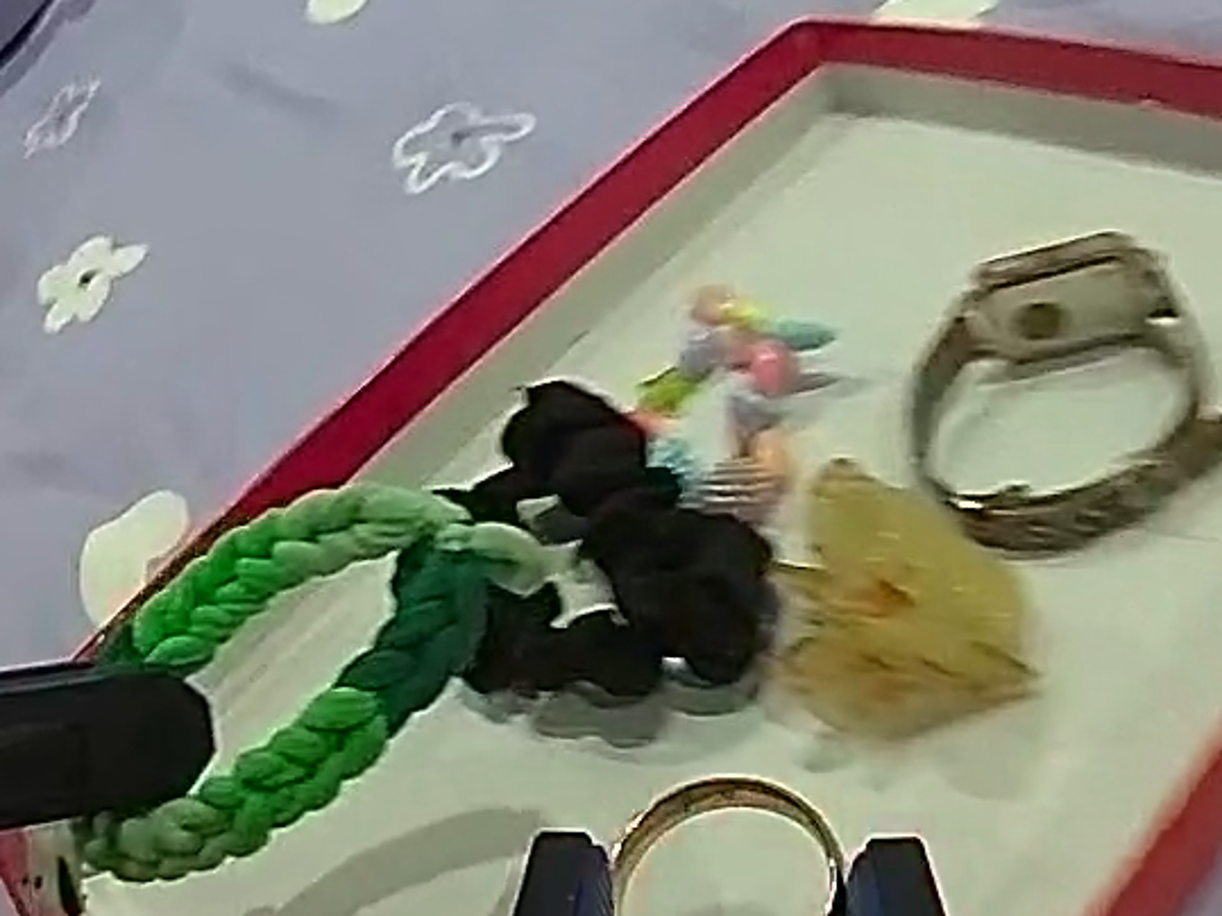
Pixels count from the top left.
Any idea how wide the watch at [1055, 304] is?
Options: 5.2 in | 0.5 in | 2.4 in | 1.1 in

2.4 in

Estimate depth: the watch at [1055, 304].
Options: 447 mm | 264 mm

264 mm

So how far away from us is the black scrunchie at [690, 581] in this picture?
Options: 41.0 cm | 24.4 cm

24.4 cm

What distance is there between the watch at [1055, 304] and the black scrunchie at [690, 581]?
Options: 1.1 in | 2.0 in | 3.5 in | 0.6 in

3.5 in

